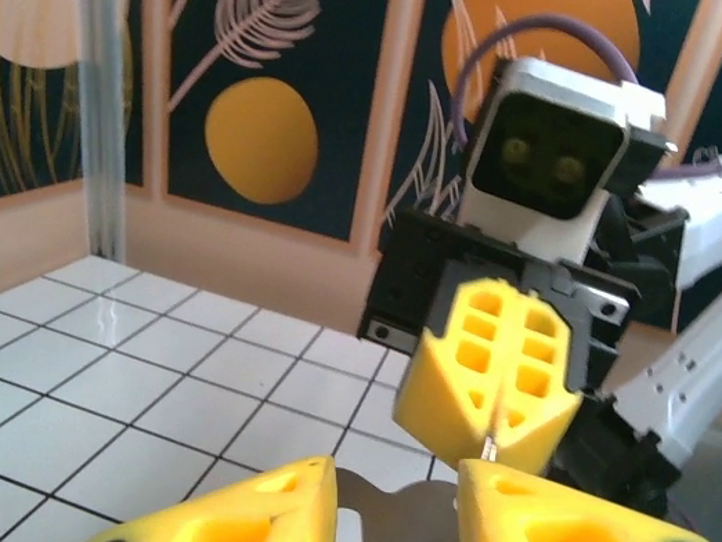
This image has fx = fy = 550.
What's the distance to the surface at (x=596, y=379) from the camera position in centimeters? 21.3 cm, roughly.
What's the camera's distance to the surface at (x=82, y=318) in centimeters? About 71.4 cm.
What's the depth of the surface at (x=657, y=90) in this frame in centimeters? Maybe 62.8 cm.
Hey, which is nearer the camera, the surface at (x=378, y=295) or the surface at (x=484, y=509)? The surface at (x=484, y=509), I think.
